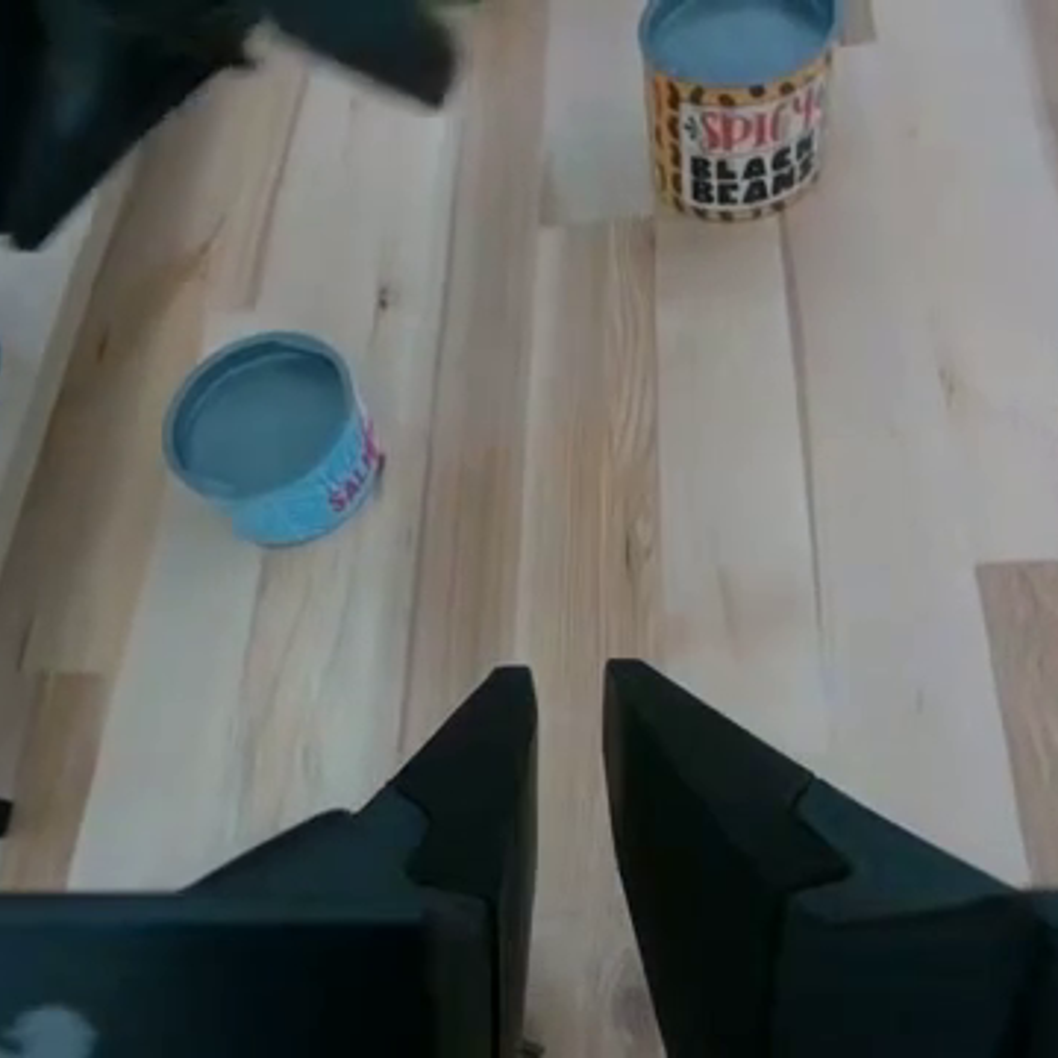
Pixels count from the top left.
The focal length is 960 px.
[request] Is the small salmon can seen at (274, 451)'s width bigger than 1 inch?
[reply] yes
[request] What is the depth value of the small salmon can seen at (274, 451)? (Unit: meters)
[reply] Maybe 0.313 meters.
